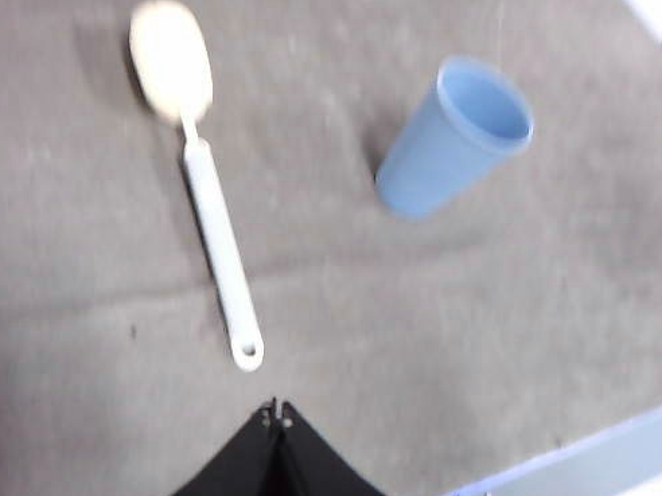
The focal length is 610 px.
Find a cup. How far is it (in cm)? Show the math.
Location: (444, 153)
Edge pixels: (416, 216), (502, 76)
Size in the image = √((502 − 416)² + (216 − 76)²) = 164 px
True size ≈ 12.0 cm
Distance = focal length × true size ÷ size in the image = 610 × 12.0 ÷ 164 = 44.6 cm
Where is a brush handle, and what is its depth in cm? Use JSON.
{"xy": [234, 297], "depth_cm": 38.5}
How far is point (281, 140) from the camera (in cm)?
48.0
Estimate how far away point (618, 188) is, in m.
0.640
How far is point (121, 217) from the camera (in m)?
0.391
